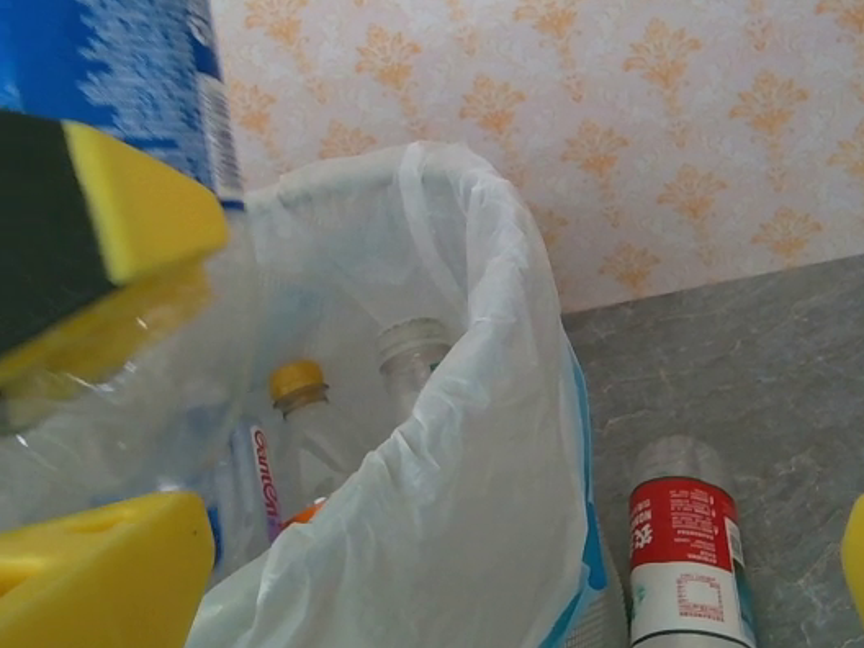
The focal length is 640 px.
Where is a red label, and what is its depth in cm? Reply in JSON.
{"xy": [679, 513], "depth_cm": 35.7}
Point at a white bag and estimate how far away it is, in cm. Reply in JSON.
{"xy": [450, 565], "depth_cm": 15.7}
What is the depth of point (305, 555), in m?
0.137
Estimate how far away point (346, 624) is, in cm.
14.3
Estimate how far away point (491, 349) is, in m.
0.176
